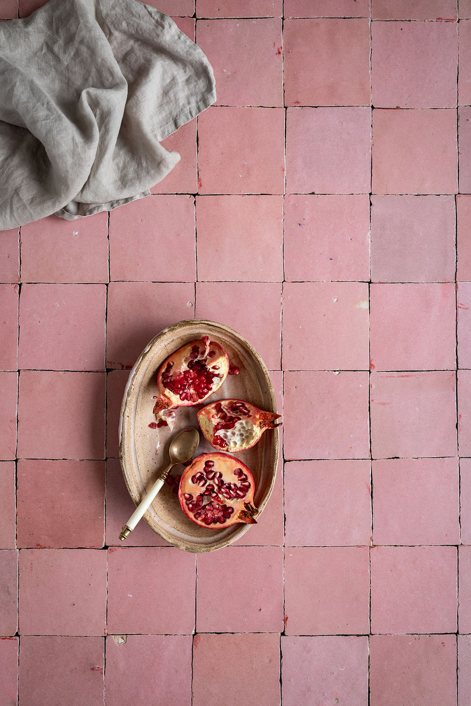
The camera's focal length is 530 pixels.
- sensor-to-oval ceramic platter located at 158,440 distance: 60 cm
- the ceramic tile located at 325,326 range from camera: 64 cm
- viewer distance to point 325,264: 64 cm
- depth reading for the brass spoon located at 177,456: 59 cm
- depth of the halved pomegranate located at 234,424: 58 cm
